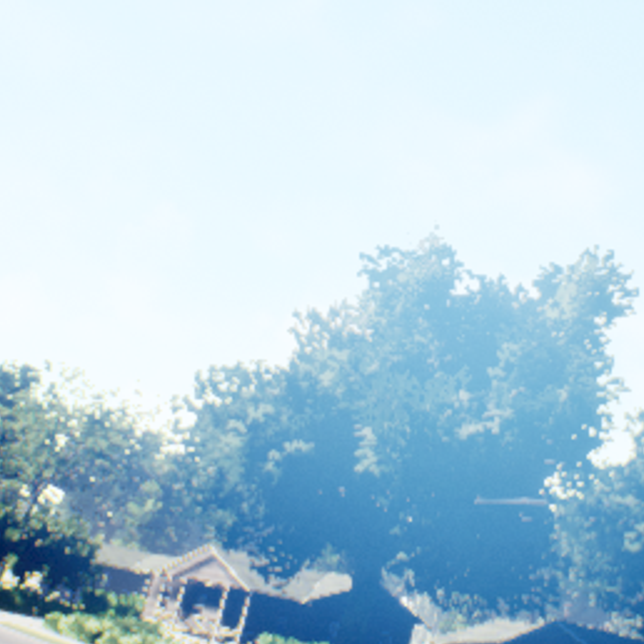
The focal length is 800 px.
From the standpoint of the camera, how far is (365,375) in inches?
1590

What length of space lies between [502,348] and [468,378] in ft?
7.11

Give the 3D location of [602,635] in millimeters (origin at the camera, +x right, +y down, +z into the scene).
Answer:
(14363, 15652, 39651)

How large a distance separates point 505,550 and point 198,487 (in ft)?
58.2

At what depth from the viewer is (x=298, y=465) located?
121 feet

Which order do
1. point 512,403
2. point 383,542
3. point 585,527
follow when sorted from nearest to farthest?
point 512,403, point 383,542, point 585,527

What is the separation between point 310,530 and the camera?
37114mm

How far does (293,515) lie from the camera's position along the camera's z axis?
124 ft

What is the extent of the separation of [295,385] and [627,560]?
1362 inches

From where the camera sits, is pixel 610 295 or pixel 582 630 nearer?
pixel 610 295

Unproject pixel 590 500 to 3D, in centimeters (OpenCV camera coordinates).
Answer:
(1883, 1227, 5386)

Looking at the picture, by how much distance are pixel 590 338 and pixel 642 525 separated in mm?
16250

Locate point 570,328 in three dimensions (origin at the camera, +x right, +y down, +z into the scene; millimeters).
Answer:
(12695, 343, 38735)

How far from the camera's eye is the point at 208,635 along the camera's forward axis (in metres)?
61.6

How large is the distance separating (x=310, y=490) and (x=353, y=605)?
775 centimetres

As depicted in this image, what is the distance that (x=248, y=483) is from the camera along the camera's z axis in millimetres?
38594

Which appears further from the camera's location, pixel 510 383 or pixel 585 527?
pixel 585 527

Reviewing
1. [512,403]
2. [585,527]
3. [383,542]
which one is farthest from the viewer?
[585,527]

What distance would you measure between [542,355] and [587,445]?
4533 mm

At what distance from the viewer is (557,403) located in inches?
1346

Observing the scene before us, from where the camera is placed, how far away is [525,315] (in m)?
40.4

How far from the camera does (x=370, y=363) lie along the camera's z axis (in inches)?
1618
